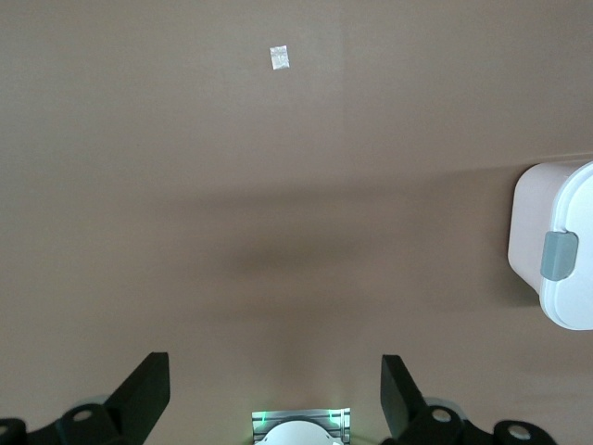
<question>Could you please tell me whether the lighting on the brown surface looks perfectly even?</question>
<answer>No, there are soft, darker shadows across the middle and right of the surface.</answer>
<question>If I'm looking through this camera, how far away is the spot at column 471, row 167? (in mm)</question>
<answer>Roughly 568 millimetres</answer>
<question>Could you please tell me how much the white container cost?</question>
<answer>Sorry, the photo can't tell me that.</answer>
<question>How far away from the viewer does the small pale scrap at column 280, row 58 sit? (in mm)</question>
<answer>Roughly 515 millimetres</answer>
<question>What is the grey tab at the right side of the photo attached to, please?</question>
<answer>The white container</answer>
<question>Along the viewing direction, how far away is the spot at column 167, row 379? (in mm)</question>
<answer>Roughly 149 millimetres</answer>
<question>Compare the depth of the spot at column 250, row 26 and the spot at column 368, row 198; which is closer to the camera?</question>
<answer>The spot at column 250, row 26</answer>
